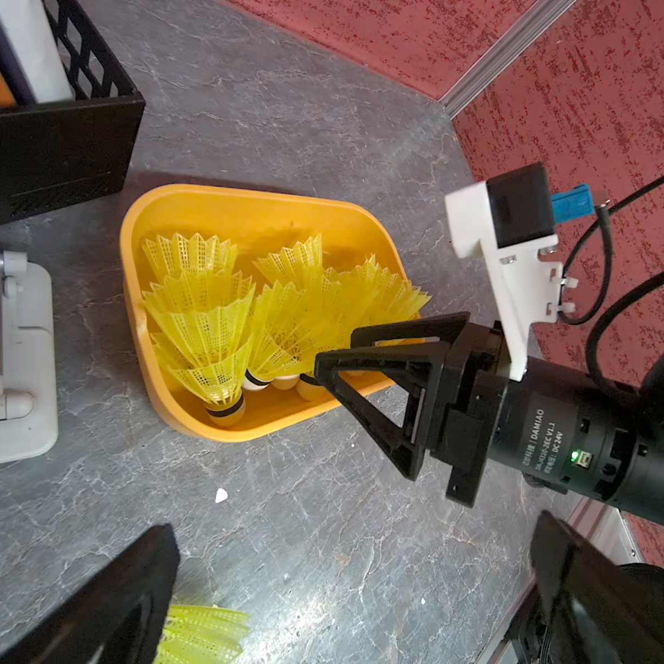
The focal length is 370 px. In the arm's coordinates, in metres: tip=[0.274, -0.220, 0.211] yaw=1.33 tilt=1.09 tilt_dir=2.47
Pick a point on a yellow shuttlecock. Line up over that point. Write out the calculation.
Yellow shuttlecock: at (203, 632)
Spot straight below the gripper: (157, 534)
Offset right in the image ≈ 0.025 m
Offset up in the image ≈ -0.044 m
Image right, in the arm's axes = (cos(yaw), sin(yaw)) = (cos(1.33), sin(1.33)) = (0.238, 0.971)
Image up, in the arm's axes = (-sin(yaw), cos(yaw)) = (-0.971, 0.238)
Move = offset right × image right + offset up × image up = 0.025 × (0.238, 0.971) + (-0.044) × (-0.971, 0.238) = (0.049, 0.014) m
Target = tip + move = (0.274, -0.220) + (0.049, 0.014) = (0.323, -0.206) m
Length of the move = √(0.049² + 0.014²) = 0.051 m
Lined up to begin with (within 0.02 m)? 0.051 ≥ 0.02, so no
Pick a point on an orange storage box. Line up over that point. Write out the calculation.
Orange storage box: at (263, 219)
Spot straight below the gripper: (157, 534)
Offset right in the image ≈ 0.022 m
Offset up in the image ≈ 0.220 m
Image right, in the arm's axes = (cos(yaw), sin(yaw)) = (cos(1.33), sin(1.33)) = (0.238, 0.971)
Image up, in the arm's axes = (-sin(yaw), cos(yaw)) = (-0.971, 0.238)
Move = offset right × image right + offset up × image up = 0.022 × (0.238, 0.971) + 0.220 × (-0.971, 0.238) = (-0.208, 0.074) m
Target = tip + move = (0.274, -0.220) + (-0.208, 0.074) = (0.066, -0.146) m
Length of the move = √((-0.208)² + 0.074²) = 0.221 m
Lined up to begin with (within 0.02 m)? 0.221 ≥ 0.02, so no
